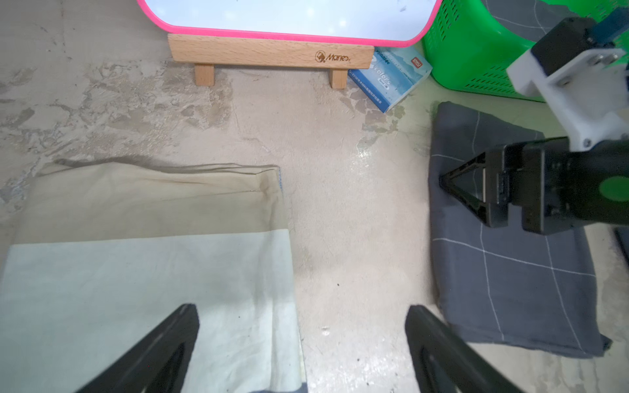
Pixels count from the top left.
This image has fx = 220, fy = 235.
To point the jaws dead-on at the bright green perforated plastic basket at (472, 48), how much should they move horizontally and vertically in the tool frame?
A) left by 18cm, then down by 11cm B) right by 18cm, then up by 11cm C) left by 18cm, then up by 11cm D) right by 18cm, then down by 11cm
B
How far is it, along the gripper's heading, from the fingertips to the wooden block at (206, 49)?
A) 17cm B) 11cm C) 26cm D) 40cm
A
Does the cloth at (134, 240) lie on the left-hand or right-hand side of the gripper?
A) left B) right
A
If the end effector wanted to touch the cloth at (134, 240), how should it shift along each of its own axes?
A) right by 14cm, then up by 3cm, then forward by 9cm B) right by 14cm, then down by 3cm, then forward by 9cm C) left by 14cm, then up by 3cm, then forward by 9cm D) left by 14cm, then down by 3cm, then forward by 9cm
D
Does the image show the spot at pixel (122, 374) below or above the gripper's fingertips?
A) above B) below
B
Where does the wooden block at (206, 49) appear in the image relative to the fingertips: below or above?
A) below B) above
B
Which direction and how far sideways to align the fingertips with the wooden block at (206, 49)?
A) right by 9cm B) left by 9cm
B
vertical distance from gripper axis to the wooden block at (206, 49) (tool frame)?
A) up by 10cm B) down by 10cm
A
